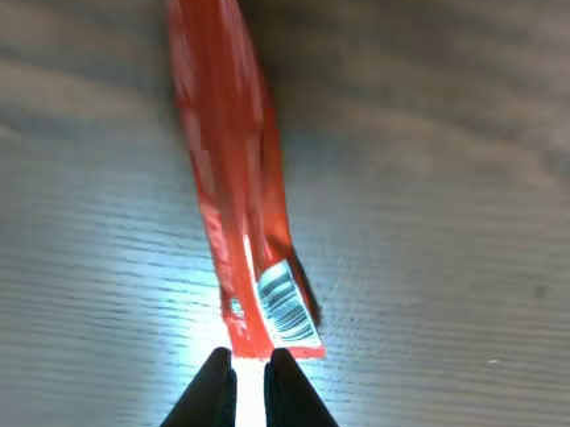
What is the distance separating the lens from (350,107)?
13.6cm

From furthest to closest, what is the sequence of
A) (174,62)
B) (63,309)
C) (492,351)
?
(492,351) > (63,309) > (174,62)

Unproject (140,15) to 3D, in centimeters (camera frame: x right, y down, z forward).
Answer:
(-4.2, -5.8, 12.2)

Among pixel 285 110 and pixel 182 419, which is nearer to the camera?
pixel 182 419

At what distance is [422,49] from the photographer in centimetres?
13.2

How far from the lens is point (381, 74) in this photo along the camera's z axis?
133 mm

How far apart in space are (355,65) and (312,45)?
14mm

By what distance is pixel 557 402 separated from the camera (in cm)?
17.9

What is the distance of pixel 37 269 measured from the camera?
142mm

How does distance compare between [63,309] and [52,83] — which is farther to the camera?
[63,309]

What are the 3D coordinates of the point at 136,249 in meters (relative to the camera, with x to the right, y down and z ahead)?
(-0.051, 0.012, 0.143)

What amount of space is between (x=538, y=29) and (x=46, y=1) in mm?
144

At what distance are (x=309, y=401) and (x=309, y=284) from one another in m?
0.085

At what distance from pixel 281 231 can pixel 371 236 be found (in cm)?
3.2

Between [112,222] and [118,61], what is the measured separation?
51 mm

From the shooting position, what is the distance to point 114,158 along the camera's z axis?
5.24 inches

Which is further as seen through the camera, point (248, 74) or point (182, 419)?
point (248, 74)

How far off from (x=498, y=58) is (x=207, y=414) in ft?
0.425

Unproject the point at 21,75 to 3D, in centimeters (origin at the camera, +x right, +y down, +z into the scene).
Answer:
(-8.0, -4.2, 12.3)

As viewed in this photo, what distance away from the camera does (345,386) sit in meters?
0.168

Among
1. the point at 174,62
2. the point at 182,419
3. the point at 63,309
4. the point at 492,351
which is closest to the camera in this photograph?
the point at 182,419

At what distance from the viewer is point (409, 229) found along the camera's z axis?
0.150 m

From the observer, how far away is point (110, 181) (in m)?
0.135
